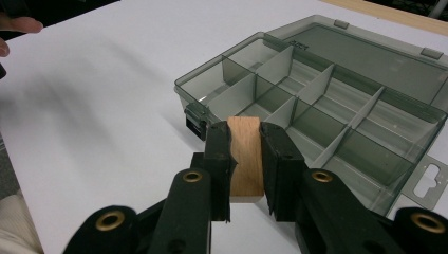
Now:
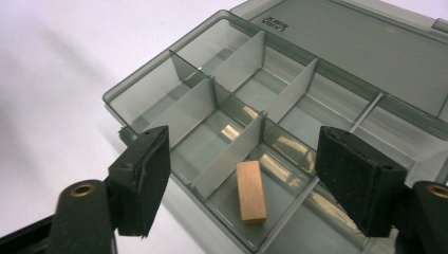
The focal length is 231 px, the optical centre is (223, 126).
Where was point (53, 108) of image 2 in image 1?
[122, 97]
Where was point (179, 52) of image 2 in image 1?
[229, 57]
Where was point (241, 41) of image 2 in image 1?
[272, 56]
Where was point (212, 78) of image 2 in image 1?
[256, 74]
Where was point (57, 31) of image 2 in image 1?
[122, 45]
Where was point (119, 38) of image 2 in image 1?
[173, 52]
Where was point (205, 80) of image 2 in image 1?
[251, 75]
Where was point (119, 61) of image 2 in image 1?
[174, 68]
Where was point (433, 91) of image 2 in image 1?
[424, 97]
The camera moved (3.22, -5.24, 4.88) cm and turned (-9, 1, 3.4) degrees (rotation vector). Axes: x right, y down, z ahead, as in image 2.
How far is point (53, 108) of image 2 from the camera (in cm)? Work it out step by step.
Same point in image 1: (122, 97)
Lens distortion: small
Corrected for the turn = (122, 97) rotated by (9, -1, -3.4) degrees = (111, 65)
Disparity in x = 111 - 53 = 58 px
Pixels from centre = 111 - 223 = -112 px
Depth = (focal length * move right - pixels from centre * move ahead) / disparity = (231 * 3.22 - (-112) * 4.88) / 58 = (743.82 - (-546.56)) / 58 = 1290.38 / 58 = 22.2 cm
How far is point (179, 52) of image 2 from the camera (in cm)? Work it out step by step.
Same point in image 1: (229, 57)
Lens distortion: small
Corrected for the turn = (229, 57) rotated by (9, -1, -3.4) degrees = (220, 15)
Disparity in x = 220 - 179 = 41 px
Pixels from centre = 220 - 223 = -3 px
Depth = (focal length * move right - pixels from centre * move ahead) / disparity = (231 * 3.22 - (-3) * 4.88) / 41 = (743.82 - (-14.64)) / 41 = 758.46 / 41 = 18.5 cm
